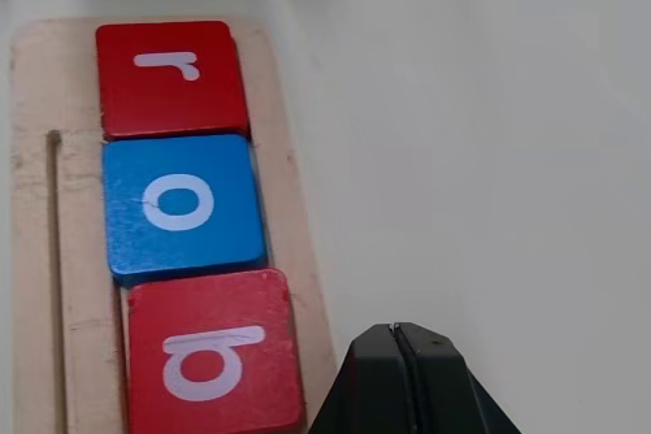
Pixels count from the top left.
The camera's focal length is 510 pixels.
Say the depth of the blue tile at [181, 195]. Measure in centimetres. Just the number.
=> 11
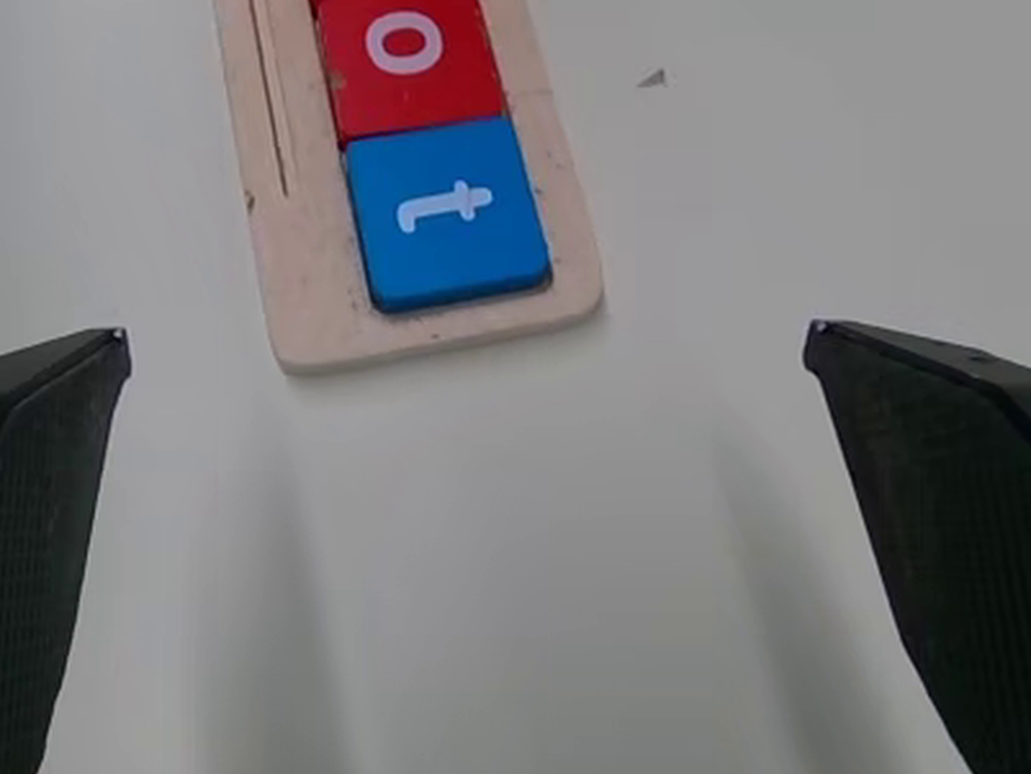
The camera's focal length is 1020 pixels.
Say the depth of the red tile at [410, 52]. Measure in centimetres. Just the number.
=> 19
